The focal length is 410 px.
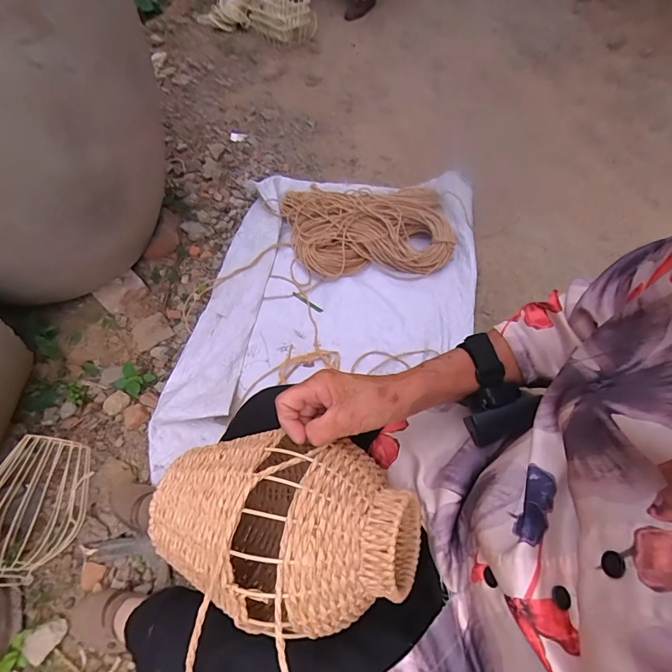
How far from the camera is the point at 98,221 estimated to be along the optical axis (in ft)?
3.067

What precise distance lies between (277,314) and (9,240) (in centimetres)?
59.6

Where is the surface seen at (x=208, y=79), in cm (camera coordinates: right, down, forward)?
(-61.6, -123.8, 195.7)

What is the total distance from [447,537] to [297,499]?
13.5cm

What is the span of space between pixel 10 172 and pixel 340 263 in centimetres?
73.8

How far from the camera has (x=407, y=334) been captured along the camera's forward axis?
1.052 meters

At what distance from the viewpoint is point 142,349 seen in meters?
1.071

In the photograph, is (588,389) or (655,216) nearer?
(588,389)

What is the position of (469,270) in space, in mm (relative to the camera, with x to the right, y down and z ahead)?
(372, -183, 1127)

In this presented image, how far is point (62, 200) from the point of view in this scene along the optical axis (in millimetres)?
783

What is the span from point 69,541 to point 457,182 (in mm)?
1350

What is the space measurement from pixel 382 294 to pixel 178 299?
0.583 meters

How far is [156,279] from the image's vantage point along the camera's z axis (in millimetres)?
1219

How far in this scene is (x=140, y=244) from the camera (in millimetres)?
1176

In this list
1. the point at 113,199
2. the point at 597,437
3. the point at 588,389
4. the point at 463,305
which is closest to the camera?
the point at 597,437

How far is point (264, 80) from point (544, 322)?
6.932ft

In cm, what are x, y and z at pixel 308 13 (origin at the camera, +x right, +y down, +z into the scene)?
(-15.5, -180.4, 227.0)

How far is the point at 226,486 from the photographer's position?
0.353 meters

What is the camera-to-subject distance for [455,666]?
29.7cm

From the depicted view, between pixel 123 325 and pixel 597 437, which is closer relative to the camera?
pixel 597 437

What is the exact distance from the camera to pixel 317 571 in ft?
1.011

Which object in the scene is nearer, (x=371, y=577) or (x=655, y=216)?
(x=371, y=577)

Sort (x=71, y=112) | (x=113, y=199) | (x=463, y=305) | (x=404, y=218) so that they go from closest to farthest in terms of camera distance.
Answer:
(x=71, y=112), (x=113, y=199), (x=463, y=305), (x=404, y=218)
